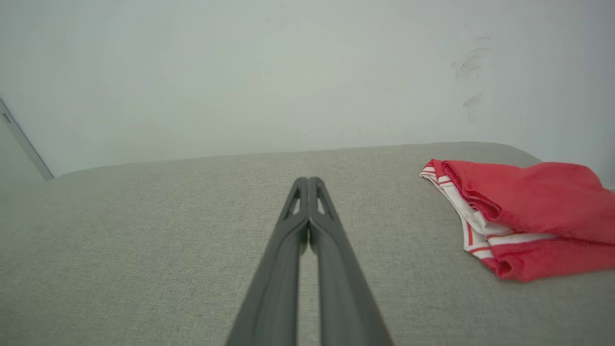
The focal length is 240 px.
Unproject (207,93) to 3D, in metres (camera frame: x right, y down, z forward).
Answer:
(-0.273, -0.216, 0.648)

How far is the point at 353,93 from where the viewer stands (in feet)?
1.978

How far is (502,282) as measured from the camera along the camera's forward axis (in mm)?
198

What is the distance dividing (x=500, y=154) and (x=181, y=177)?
0.577m

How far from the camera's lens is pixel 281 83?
61.2 centimetres

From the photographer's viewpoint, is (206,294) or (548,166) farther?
(548,166)

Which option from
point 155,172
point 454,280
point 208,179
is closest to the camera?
point 454,280

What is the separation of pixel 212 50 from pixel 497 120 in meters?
0.755

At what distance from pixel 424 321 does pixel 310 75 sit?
1.826ft

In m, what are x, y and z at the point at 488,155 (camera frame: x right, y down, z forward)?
(0.315, -0.027, 0.394)

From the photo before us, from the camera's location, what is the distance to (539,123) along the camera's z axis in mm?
578

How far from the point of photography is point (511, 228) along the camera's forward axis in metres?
0.211

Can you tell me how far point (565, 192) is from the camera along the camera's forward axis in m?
0.233

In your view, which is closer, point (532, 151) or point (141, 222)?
point (141, 222)

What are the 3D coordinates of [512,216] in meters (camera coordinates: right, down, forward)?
(0.187, 0.041, 0.205)

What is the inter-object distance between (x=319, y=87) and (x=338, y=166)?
0.297 m

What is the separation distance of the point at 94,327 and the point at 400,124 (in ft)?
2.208

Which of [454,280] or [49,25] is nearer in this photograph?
[454,280]

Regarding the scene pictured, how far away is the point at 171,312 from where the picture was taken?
0.691 ft

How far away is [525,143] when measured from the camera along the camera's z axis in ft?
1.990

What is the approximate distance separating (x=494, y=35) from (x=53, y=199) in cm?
99.2

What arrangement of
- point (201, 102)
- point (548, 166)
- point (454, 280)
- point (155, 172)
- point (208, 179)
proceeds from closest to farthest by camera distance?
point (454, 280)
point (548, 166)
point (208, 179)
point (155, 172)
point (201, 102)

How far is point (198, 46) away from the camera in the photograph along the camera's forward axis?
59.2 cm
